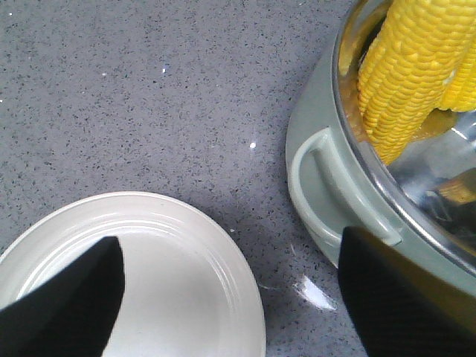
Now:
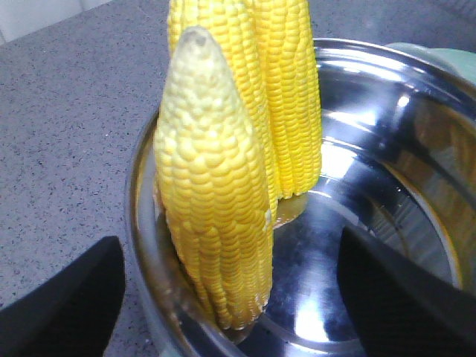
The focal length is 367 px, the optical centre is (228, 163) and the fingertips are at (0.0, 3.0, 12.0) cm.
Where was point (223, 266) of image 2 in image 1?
[397, 95]
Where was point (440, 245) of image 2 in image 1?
out of view
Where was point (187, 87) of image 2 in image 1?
out of view
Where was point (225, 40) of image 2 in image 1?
out of view
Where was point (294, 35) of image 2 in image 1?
out of view
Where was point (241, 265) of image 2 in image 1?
[408, 102]
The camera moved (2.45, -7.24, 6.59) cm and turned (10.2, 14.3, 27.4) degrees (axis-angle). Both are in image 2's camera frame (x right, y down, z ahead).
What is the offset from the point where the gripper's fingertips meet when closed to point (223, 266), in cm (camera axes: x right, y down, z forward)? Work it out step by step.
In image 1: (397, 95)
Lens distortion: small
Corrected for the turn = (397, 95) rotated by (-10.2, -14.3, -27.4) degrees = (265, 118)
Parallax in y = 118 - 266 = -148 px
Pixels from centre = 118 - 163 = -45 px
Depth = (focal length * move down - pixels from centre * move ahead) / parallax = (367 * (-7.24) - (-45) * 6.59) / (-148) = (-2657.08 - (-296.55)) / (-148) = -2360.53 / (-148) = 15.9 cm
Right of the camera = (x - centre x) * depth / focal length = (223 - 228) * 15.9 / 367 = -0.2 cm
Down from the camera = (y - centre y) * depth / focal length = (266 - 163) * 15.9 / 367 = 4.5 cm
Offset = (right, down, depth) - fingertips = (-0.2, 4.5, 15.9) - (0.0, 3.0, 12.0) = (-0.2, 1.5, 3.9) cm
Would the fingertips close on that exact spot? no
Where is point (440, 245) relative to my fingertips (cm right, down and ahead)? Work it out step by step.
In image 1: out of view, so can't triangulate
Depth by eye: about 24.6 cm
Right of the camera = (x - centre x) * depth / focal length = (440 - 228) * 24.6 / 367 = 14.2 cm
Down from the camera = (y - centre y) * depth / focal length = (245 - 163) * 24.6 / 367 = 5.5 cm
Offset = (right, down, depth) - fingertips = (14.2, 5.5, 24.6) - (0.0, 3.0, 12.0) = (14.2, 2.5, 12.6) cm
Would the fingertips close on that exact spot? no
